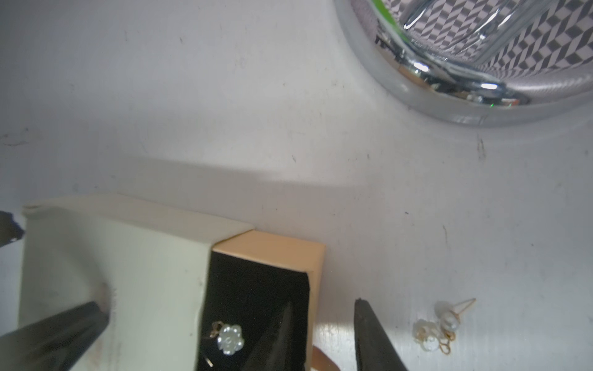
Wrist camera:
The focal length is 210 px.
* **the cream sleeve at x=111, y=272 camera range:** 9 centimeters
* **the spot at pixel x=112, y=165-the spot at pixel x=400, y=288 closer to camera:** The spot at pixel x=400, y=288
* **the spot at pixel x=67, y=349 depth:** 8 centimeters
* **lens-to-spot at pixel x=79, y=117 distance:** 13 centimeters
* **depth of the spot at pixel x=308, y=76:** 11 centimeters
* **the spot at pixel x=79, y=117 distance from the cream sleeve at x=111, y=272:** 10 centimeters
